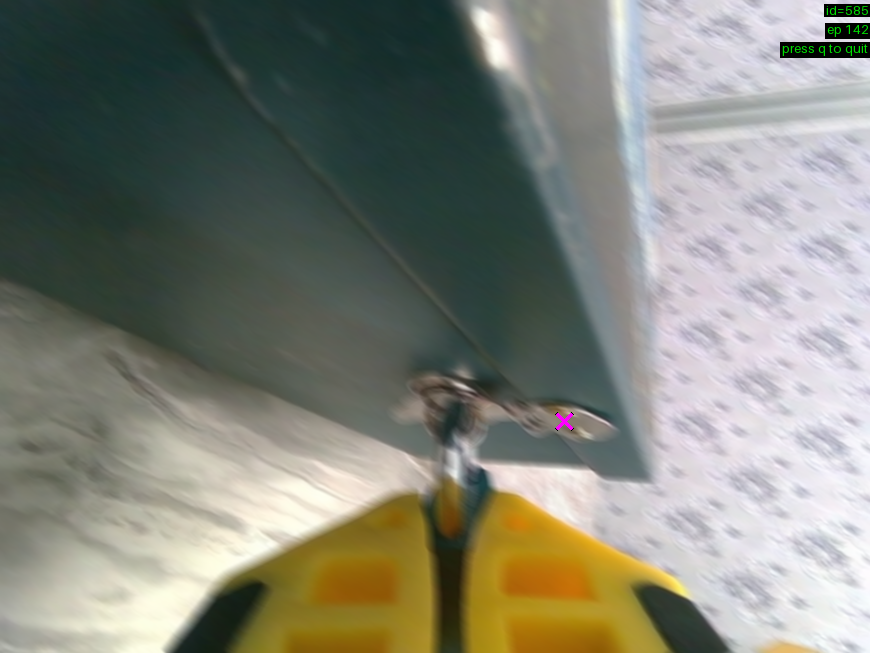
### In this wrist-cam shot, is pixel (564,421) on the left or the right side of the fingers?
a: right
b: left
a: right

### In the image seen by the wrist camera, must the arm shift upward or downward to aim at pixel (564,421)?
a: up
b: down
a: up

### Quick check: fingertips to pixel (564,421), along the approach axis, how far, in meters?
0.009 meters

